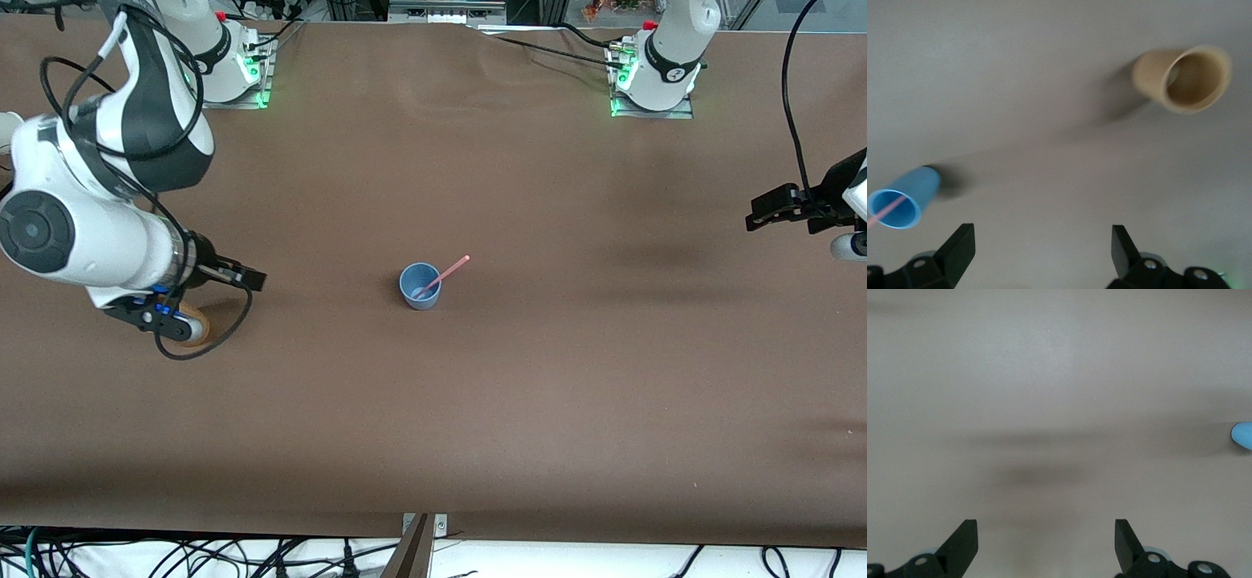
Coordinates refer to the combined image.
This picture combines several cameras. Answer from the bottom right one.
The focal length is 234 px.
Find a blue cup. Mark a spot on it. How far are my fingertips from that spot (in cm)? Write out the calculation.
Where the fingertips would meet: pixel (1046, 524), depth ≈ 16.4 cm
Blue cup: pixel (1242, 435), depth ≈ 55.0 cm
Ahead = object depth − fingertip depth = 55.0 − 16.4 = 38.6 cm
Right of the fingertips ≈ 44.2 cm
Down from the fingertips ≈ -6.3 cm
Distance = √(ahead² + right² + down²) = √(38.6² + 44.2² + (-6.3)²) = 59.0 cm
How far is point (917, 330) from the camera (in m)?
0.460
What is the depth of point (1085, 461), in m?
0.563
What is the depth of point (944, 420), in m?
0.507
